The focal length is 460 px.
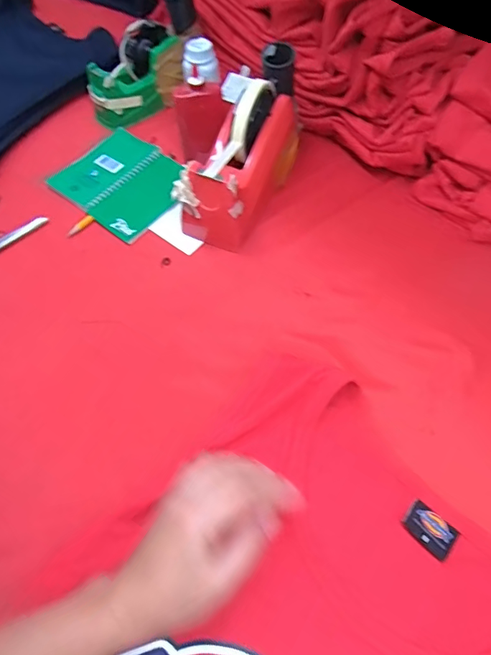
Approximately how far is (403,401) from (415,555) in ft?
0.41

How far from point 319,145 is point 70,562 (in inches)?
21.60

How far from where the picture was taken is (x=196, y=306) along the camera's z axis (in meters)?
0.49

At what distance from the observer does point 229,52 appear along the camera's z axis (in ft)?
2.22

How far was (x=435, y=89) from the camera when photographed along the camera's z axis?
497 millimetres

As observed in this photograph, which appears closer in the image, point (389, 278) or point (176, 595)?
point (176, 595)

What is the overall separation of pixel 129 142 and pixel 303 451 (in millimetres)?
477

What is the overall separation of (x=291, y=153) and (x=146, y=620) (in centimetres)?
50.9

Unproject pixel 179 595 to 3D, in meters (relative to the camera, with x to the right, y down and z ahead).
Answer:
(-0.042, 0.170, 0.290)

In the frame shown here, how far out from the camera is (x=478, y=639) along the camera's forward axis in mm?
329

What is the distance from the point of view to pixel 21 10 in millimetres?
802

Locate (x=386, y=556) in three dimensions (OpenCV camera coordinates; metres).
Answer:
(0.111, 0.181, 0.360)

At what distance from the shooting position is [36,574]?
14.10 inches

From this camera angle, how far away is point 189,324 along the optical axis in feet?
1.58

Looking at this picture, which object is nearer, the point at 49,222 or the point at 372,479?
the point at 372,479

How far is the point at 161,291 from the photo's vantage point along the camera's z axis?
50.4cm

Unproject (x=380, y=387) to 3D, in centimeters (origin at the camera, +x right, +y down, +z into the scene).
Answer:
(12.4, 5.5, 42.0)

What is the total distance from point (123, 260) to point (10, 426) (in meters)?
0.21

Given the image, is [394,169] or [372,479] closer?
[372,479]

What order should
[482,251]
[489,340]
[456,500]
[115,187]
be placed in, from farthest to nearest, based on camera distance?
1. [115,187]
2. [482,251]
3. [489,340]
4. [456,500]

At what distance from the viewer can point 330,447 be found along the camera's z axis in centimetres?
39.8

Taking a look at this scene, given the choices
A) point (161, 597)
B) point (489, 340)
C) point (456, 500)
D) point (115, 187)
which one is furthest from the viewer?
point (115, 187)

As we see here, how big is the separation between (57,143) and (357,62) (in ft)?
1.36
